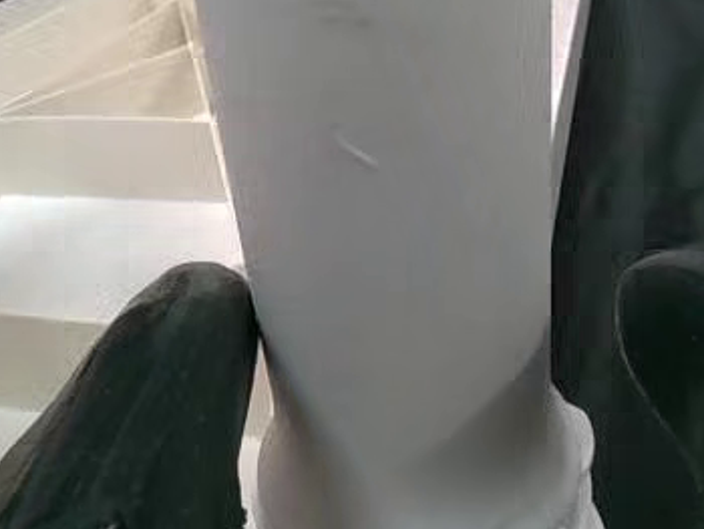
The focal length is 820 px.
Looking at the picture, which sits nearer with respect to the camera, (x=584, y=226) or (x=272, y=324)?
(x=272, y=324)

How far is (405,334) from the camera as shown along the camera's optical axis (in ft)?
0.263

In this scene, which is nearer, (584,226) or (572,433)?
(572,433)

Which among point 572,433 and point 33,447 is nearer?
point 33,447

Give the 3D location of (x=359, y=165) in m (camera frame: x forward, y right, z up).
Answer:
(0.074, 0.001, 0.009)

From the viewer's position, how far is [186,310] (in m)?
0.081

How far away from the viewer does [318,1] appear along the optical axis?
6.7 centimetres

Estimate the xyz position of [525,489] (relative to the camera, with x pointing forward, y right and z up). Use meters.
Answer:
(0.089, 0.019, -0.024)

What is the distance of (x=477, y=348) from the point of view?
0.082 m

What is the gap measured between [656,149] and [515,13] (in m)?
0.288

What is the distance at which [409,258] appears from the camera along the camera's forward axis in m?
0.077

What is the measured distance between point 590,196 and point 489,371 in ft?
0.784

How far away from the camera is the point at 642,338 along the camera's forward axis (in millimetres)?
91

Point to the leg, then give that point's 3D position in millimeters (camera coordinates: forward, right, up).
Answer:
[387, 139], at (73, 3, 11)

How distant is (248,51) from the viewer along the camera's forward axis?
0.072 m

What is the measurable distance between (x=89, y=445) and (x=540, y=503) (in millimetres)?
50

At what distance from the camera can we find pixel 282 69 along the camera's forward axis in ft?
0.235

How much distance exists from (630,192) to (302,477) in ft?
0.810
